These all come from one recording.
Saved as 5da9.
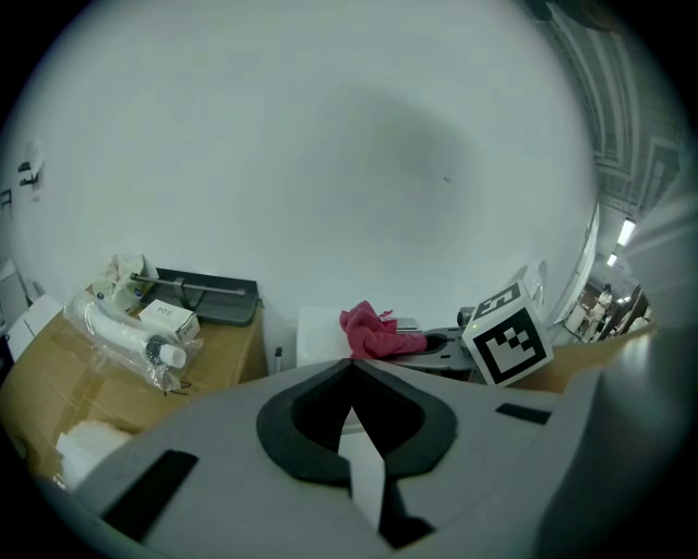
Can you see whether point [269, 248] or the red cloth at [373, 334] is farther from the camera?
point [269, 248]
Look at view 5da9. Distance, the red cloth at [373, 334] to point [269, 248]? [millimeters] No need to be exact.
280 millimetres
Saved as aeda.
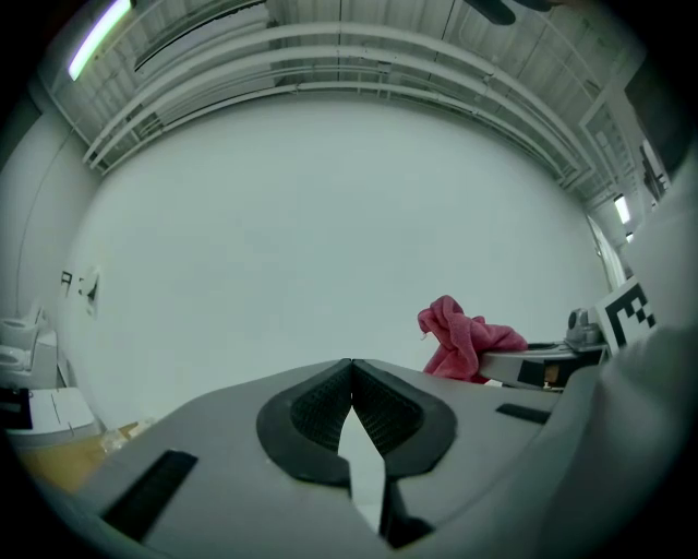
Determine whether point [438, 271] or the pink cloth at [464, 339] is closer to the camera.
the pink cloth at [464, 339]
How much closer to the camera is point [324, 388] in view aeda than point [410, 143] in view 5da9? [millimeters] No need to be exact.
210 millimetres
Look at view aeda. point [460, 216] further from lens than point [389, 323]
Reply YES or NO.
YES
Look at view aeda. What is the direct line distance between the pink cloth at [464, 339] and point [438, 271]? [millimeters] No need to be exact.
356 millimetres
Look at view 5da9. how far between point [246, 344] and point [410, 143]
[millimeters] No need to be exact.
531 millimetres
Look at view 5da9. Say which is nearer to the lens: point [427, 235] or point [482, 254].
point [427, 235]
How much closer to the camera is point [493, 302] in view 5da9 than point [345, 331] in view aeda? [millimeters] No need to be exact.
252 millimetres
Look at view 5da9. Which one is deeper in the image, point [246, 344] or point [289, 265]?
point [289, 265]
